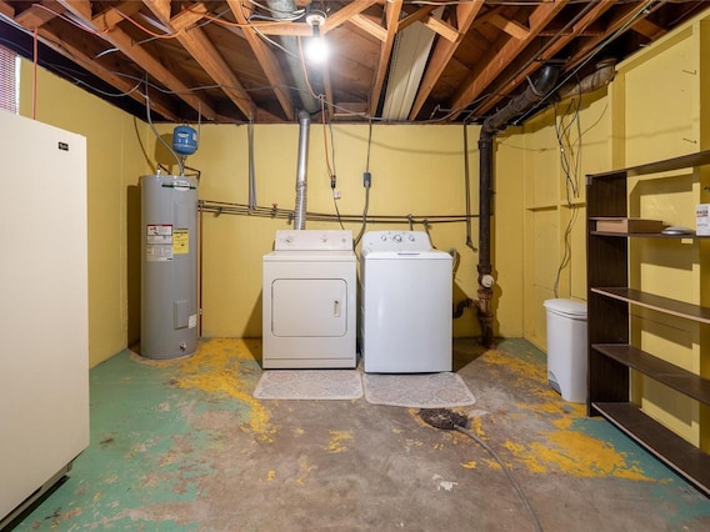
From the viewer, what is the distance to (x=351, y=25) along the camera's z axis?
2223mm

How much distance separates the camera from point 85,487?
58.7 inches

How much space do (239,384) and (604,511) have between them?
2.13 meters

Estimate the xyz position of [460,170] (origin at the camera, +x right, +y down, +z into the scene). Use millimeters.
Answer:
(1055, -955, 3523)

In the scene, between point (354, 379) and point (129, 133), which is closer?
point (354, 379)

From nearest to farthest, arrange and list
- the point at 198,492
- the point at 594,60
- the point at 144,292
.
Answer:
the point at 198,492 → the point at 594,60 → the point at 144,292

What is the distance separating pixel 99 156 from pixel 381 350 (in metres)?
2.71

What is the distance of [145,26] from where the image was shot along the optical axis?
211cm

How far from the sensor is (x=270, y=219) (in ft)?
11.4

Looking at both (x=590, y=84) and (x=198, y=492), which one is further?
(x=590, y=84)

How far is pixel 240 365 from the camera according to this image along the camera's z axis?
2.85m

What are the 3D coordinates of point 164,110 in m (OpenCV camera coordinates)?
(-1.76, -1.43, 3.21)

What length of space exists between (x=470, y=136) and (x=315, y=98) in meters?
1.58

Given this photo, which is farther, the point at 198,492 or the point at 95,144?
the point at 95,144

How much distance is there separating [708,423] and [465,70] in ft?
9.07

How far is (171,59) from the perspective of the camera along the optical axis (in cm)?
270

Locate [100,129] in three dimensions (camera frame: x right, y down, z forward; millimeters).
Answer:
(-2036, -1095, 2782)

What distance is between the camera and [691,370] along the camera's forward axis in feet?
5.81

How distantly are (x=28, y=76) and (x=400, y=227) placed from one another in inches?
117

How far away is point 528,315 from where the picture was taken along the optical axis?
353 centimetres

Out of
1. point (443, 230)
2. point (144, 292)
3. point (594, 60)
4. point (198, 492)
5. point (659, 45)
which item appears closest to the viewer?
point (198, 492)

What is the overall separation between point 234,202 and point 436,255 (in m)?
2.06

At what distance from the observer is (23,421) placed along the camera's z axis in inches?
49.5
